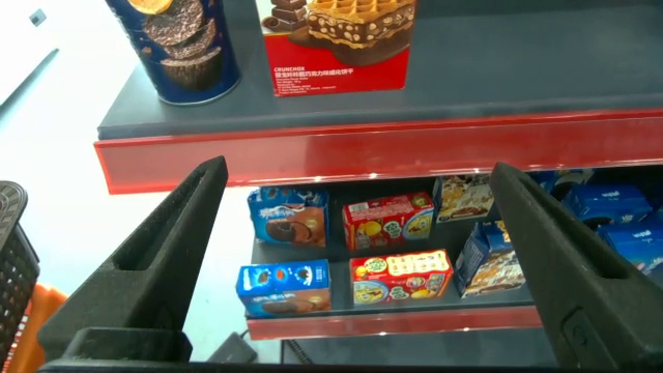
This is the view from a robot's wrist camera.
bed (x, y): Bed not found
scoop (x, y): Scoop not found
pixel of the red wafer box: (336, 42)
sensor-to-spot at pixel (588, 348) distance: 3.1 inches
dist the blue can seen at (176, 47) to the spot at pixel (183, 212): 6.7 inches
the spot at pixel (176, 78) depth value: 9.3 inches
